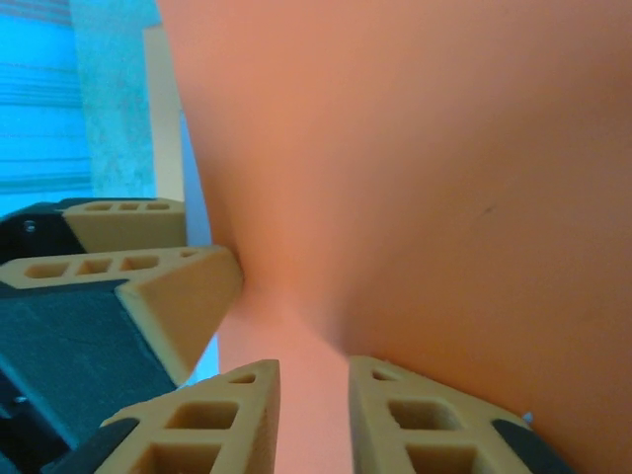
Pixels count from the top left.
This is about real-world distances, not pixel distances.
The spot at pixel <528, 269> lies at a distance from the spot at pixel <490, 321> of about 1.2 cm.
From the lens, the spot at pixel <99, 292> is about 9.5 cm away.
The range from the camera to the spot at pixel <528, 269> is 6.2 cm.
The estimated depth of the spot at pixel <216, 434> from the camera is 6.0 cm.
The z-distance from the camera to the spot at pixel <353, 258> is 8.7 cm.
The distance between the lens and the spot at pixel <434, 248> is 7.3 cm.
